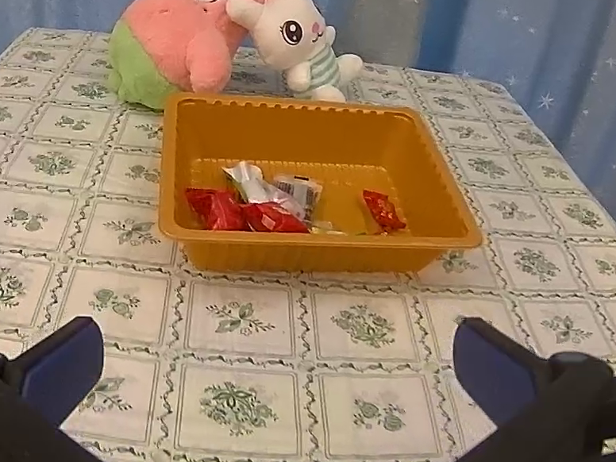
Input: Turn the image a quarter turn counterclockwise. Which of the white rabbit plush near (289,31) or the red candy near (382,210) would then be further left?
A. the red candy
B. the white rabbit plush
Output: B
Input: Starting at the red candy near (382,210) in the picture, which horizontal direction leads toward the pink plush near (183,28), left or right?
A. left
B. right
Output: A
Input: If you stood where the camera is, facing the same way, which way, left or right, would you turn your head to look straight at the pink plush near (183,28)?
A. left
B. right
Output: A
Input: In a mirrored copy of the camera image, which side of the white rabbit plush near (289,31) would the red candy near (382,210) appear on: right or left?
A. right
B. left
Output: B
